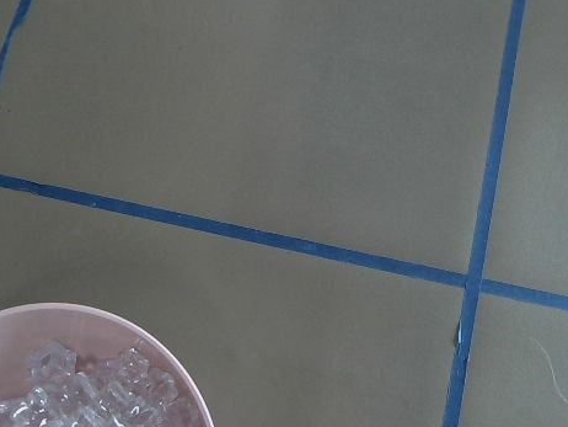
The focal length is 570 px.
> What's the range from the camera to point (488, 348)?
Depth: 39.7 centimeters.
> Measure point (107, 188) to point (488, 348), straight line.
About 30.5 centimeters apart.
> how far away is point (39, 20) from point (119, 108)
They're about 11.0 centimeters apart.
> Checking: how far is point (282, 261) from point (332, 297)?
Roughly 4.5 centimeters.
